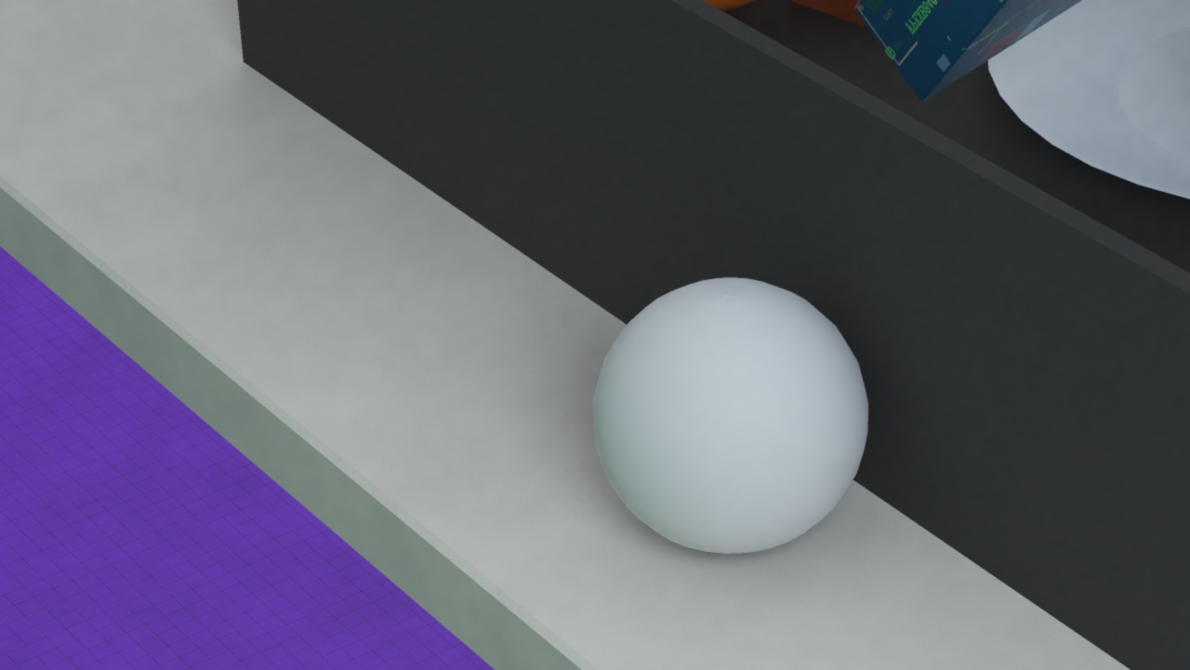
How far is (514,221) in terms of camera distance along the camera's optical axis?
1.05 m

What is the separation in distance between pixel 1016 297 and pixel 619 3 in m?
0.17

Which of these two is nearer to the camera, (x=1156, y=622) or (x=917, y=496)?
(x=1156, y=622)

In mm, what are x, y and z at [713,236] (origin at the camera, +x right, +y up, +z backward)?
(34, 28, -962)

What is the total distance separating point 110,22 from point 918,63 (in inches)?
13.29

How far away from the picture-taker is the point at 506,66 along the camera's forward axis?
1.02 meters

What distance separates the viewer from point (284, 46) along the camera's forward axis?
3.747ft

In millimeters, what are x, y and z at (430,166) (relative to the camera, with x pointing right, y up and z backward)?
(-53, 55, -1086)

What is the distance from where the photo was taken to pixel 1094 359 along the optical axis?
0.84 m

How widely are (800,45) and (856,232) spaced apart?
271 mm

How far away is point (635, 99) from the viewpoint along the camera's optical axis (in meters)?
0.97

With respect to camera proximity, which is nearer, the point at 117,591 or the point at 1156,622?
the point at 1156,622

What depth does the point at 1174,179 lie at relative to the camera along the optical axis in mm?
1049

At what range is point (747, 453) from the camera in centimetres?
87.3

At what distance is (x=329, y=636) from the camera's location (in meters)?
1.93

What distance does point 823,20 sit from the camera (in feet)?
3.87

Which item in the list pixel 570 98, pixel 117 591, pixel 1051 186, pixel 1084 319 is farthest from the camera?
pixel 117 591

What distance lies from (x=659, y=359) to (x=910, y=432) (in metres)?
0.08

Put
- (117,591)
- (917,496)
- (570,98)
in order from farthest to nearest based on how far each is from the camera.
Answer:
(117,591), (570,98), (917,496)

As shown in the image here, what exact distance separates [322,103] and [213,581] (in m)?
0.88

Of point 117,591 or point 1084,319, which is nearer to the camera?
point 1084,319

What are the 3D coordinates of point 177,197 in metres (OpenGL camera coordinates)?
(-0.136, 0.045, -1.093)

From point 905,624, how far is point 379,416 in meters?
0.18
